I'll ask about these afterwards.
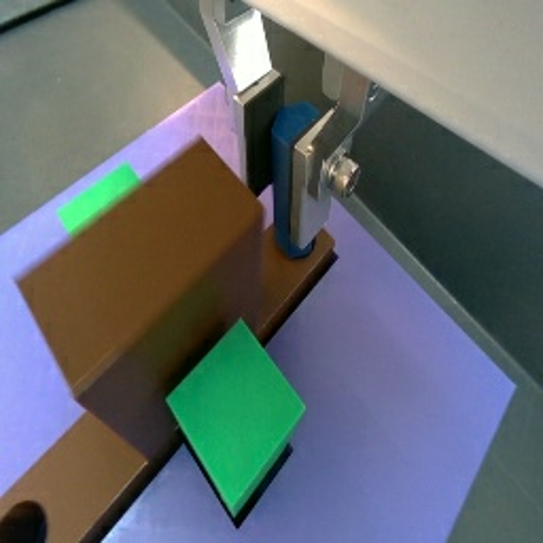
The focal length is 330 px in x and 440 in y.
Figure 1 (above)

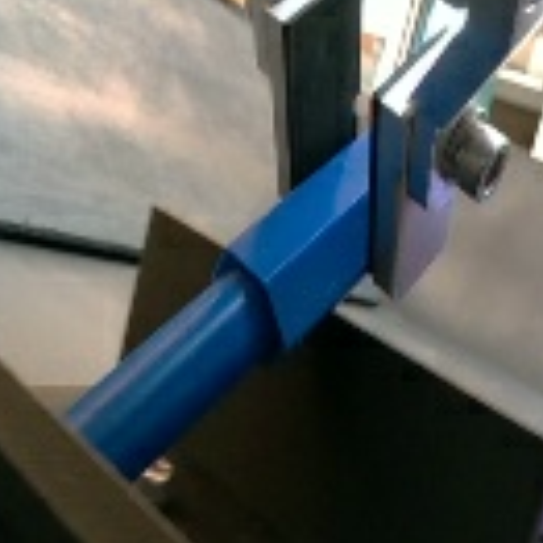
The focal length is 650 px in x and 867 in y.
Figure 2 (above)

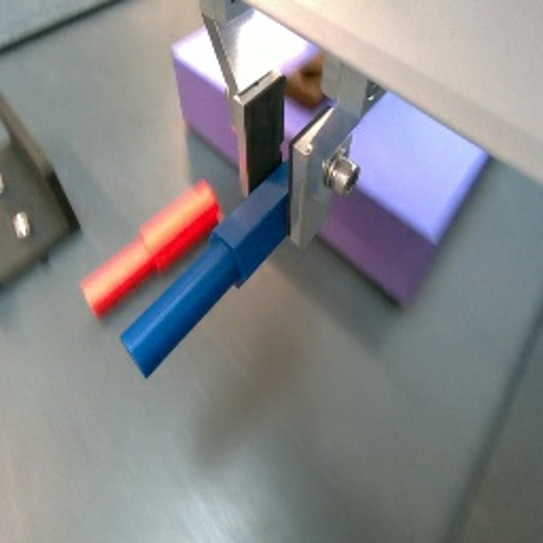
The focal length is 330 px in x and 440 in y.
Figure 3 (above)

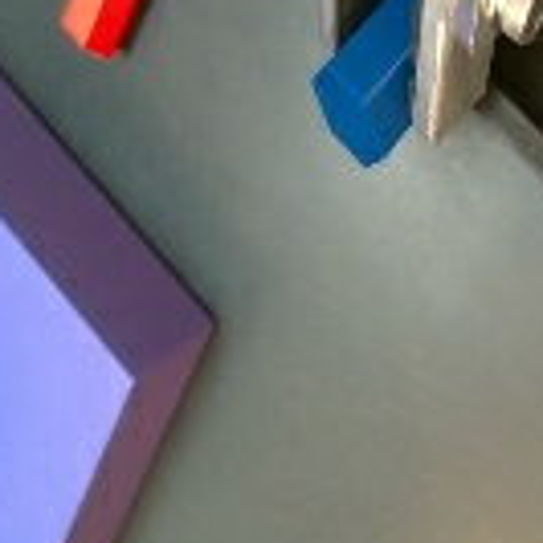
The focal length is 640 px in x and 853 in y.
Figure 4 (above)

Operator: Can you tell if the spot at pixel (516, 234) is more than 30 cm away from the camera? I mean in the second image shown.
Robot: Yes.
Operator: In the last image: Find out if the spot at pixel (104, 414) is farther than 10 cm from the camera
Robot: Yes.
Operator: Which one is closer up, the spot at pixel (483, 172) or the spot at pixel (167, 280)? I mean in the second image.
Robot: spot at pixel (483, 172)
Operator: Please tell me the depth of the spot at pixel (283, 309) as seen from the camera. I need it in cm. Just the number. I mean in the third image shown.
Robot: 22.1
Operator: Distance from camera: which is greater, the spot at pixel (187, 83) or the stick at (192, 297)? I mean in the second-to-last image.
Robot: spot at pixel (187, 83)
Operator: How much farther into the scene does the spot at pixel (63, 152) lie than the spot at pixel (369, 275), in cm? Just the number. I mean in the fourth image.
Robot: 4.8
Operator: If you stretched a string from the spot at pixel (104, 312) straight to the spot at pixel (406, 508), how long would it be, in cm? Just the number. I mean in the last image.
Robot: 12.1
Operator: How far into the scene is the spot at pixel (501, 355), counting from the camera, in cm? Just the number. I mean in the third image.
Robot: 20.4
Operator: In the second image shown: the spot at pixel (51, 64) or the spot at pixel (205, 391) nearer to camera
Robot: spot at pixel (205, 391)
